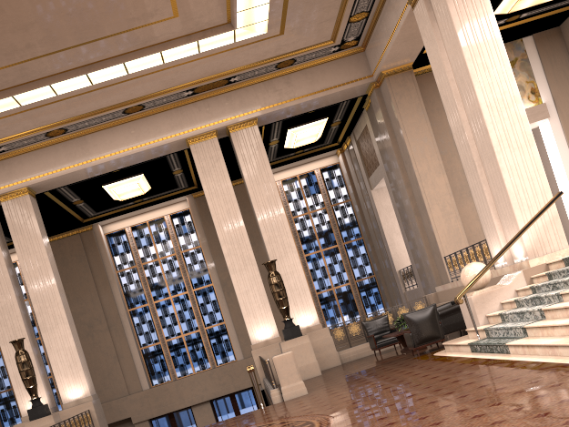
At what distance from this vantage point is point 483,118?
44.8 ft

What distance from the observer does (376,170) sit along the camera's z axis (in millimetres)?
23572

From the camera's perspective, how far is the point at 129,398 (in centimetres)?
2499

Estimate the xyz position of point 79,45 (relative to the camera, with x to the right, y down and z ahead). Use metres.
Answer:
(-3.85, -3.11, 15.53)

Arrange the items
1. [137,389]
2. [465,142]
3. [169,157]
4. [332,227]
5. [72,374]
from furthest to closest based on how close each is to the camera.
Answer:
[332,227] > [137,389] > [169,157] > [72,374] > [465,142]

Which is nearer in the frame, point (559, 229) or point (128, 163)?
point (559, 229)

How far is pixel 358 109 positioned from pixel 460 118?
8182mm

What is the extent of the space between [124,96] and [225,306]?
9505 mm

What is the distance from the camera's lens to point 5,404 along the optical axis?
2569cm

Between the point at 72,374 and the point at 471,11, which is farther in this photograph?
the point at 72,374

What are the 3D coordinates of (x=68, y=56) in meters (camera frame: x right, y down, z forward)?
(-4.15, -2.97, 15.84)

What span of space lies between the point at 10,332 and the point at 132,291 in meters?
7.74

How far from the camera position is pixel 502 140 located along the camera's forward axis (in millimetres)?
13595

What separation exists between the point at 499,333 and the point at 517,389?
14.1 feet

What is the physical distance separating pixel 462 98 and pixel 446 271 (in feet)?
18.0

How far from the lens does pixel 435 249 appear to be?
19411 millimetres

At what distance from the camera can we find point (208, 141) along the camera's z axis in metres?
19.9

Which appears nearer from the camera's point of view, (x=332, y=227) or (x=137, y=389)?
(x=137, y=389)

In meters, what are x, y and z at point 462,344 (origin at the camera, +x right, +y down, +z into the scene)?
(2.82, 2.07, 12.59)

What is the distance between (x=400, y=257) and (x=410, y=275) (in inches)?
52.2

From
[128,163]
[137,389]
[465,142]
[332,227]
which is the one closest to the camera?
[465,142]

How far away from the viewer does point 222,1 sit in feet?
51.5

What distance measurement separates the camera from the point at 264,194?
19.8m
